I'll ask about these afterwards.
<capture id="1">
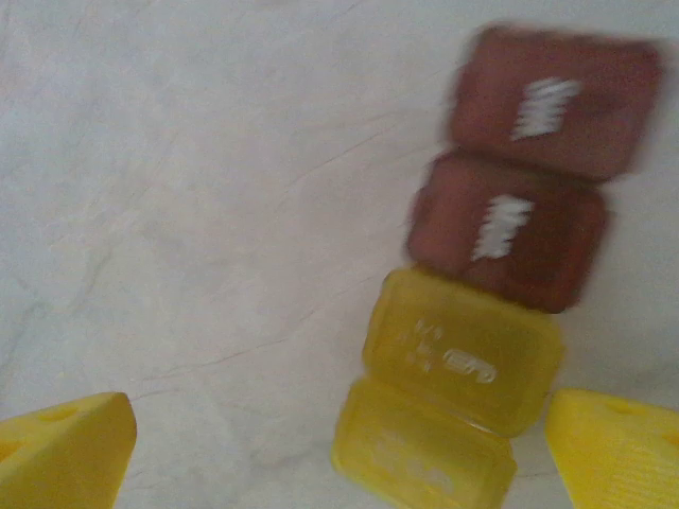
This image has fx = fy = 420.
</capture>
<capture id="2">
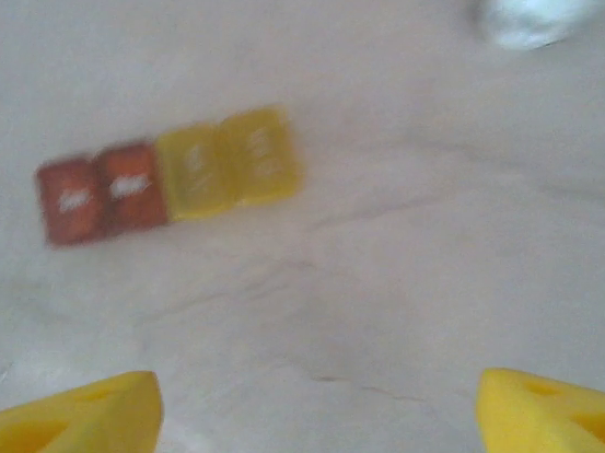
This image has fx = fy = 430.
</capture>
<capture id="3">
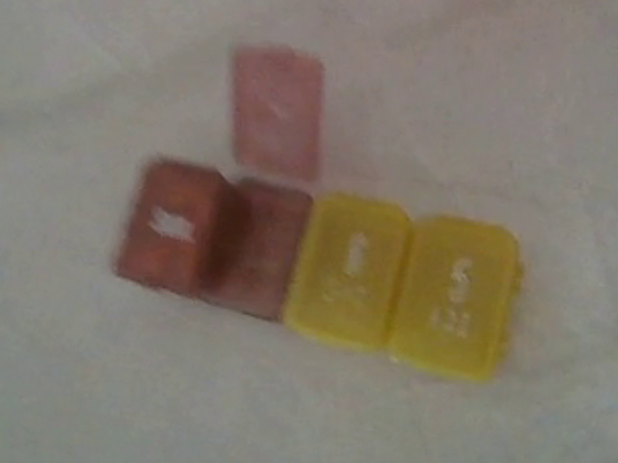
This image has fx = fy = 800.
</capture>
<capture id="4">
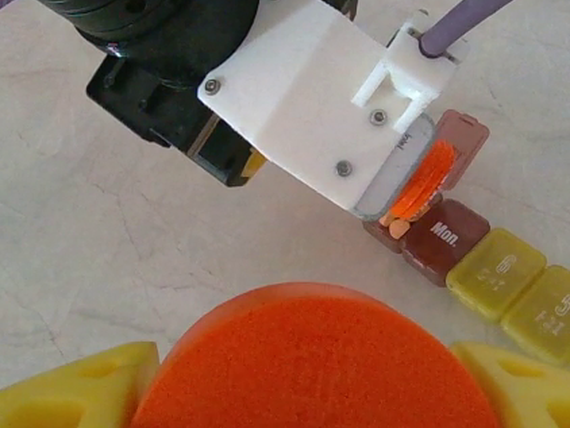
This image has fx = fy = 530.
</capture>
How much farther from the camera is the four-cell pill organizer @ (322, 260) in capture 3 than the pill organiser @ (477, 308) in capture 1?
13.0 cm
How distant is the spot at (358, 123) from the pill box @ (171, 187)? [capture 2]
9.5 cm
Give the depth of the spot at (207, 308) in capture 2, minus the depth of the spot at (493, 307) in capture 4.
-3.2 cm
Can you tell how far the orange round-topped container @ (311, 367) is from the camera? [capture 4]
6.6 cm
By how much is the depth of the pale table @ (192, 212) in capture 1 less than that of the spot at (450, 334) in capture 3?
4.9 cm
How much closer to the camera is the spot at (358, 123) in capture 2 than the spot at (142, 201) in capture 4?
14.2 cm
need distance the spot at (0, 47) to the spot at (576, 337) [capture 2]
32.5 cm
